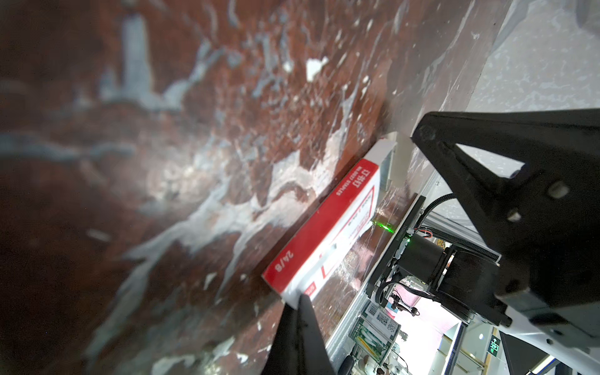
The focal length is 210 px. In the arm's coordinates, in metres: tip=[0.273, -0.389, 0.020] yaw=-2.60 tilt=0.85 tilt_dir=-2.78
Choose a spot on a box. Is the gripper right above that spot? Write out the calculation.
Box: at (324, 233)
Where the gripper would land: (281, 293)
Gap right in the image ≈ 0.015 m
Gap up in the image ≈ 0.033 m
Image right, in the arm's axes = (cos(yaw), sin(yaw)) = (cos(-2.60), sin(-2.60)) = (-0.857, -0.516)
Image up, in the arm's axes = (-sin(yaw), cos(yaw)) = (0.516, -0.857)
Move = gap right × image right + gap up × image up = 0.015 × (-0.857, -0.516) + 0.033 × (0.516, -0.857) = (0.004, -0.036) m
New position = tip + move = (0.273, -0.389) + (0.004, -0.036) = (0.277, -0.425) m
Distance to move = √(0.004² + (-0.036)²) = 0.036 m
Lined up (within 0.02 m)? 0.036 ≥ 0.02, so no
